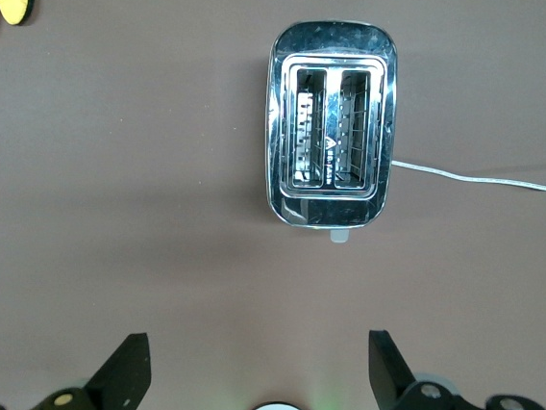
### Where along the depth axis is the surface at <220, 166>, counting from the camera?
0.630 metres

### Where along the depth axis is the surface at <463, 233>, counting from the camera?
0.639 metres

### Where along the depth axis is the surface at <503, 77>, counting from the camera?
0.584 metres

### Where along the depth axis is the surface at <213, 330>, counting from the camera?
0.692 metres

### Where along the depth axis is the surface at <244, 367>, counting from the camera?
0.706 metres

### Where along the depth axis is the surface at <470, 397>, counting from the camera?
0.704 metres

